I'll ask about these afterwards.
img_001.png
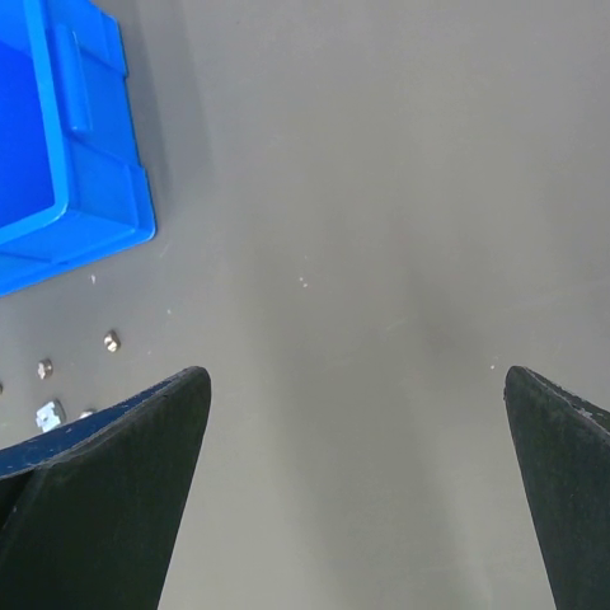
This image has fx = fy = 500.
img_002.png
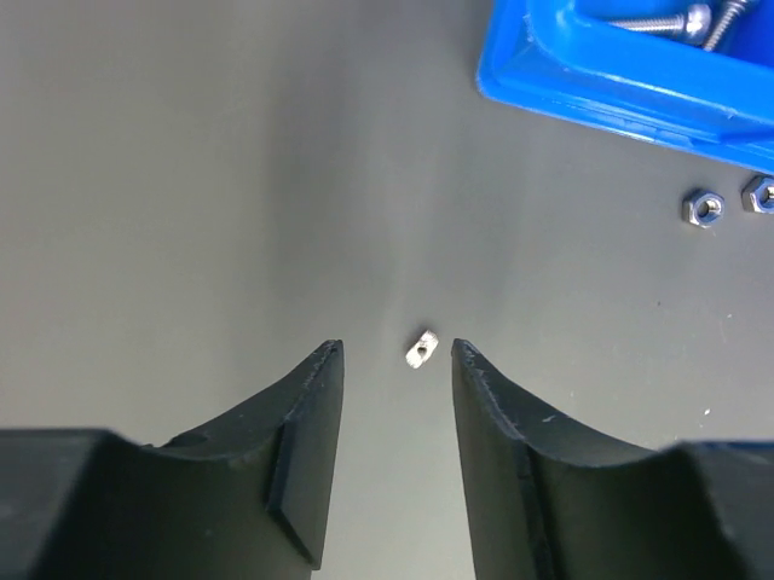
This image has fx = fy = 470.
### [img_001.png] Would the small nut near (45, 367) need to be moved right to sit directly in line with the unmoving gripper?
yes

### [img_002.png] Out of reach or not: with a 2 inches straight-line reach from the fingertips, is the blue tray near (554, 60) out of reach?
yes

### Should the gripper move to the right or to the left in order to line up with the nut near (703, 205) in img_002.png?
right

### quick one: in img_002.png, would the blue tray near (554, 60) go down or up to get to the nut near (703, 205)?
down

